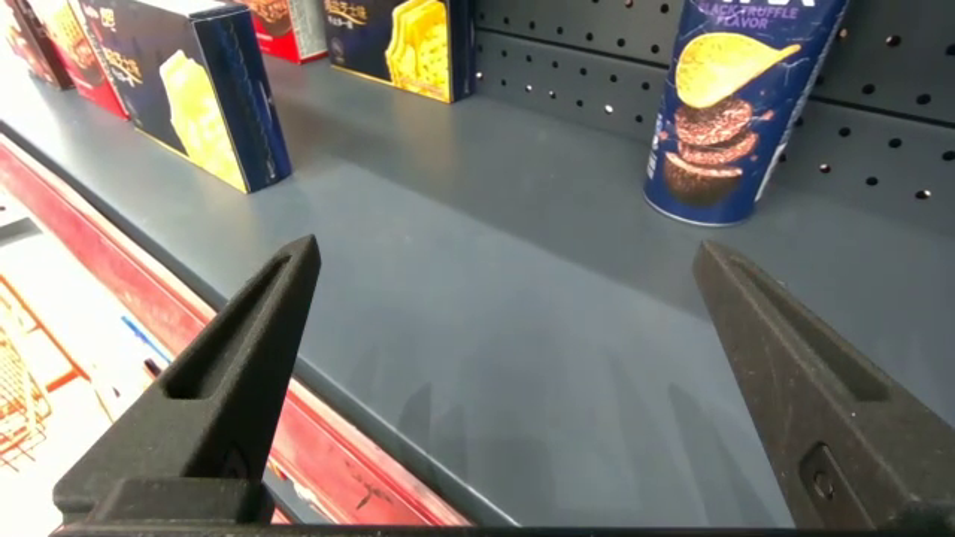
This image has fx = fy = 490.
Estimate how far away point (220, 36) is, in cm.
27.3
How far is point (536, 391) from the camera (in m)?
0.203
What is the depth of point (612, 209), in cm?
31.0
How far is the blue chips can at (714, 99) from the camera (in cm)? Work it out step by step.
Actual size ≈ 7.2 cm
Edges: (665, 88), (796, 117)
Apparent size = √((796 − 665)² + (117 − 88)²) = 134 px
Distance from the camera = focal length × actual size ÷ apparent size = 490 × 7.2 ÷ 134 = 26.3 cm
